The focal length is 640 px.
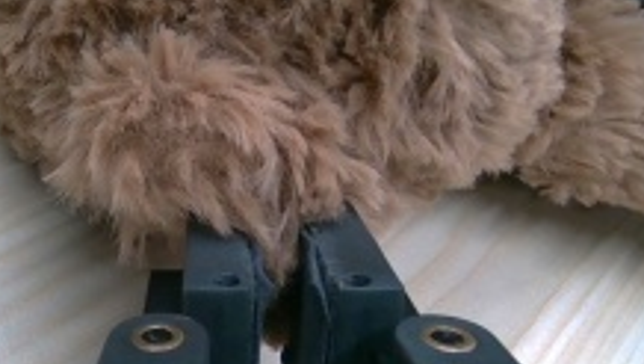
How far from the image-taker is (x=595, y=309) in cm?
18.9

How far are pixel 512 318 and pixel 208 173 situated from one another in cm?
11.2

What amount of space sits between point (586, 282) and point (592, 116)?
0.164 feet

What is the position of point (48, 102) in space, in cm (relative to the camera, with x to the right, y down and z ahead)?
(-4.4, -1.3, 9.9)

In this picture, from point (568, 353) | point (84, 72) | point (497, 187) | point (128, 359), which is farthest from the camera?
point (497, 187)

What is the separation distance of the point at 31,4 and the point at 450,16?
0.212 ft

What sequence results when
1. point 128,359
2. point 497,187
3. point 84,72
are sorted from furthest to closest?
point 497,187 → point 84,72 → point 128,359

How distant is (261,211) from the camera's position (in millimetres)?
90

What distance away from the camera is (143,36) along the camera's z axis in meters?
0.093

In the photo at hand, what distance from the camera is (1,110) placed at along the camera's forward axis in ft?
0.397

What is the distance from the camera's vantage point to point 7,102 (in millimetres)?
114

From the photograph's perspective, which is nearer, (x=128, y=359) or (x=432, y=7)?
(x=128, y=359)

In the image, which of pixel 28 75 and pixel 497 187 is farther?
pixel 497 187

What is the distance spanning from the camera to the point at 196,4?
0.304 ft

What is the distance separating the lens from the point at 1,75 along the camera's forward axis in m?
0.108

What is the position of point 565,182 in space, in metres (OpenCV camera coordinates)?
(0.064, 0.000, 0.188)

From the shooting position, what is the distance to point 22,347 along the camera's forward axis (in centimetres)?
11.5

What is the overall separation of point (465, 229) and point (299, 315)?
114 mm

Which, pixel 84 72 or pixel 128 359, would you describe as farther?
pixel 84 72

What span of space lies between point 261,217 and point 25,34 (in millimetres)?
49

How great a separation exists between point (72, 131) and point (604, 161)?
0.139 meters

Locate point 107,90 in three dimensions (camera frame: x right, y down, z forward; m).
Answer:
(-0.031, -0.013, 0.089)

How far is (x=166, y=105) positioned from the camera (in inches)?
3.50
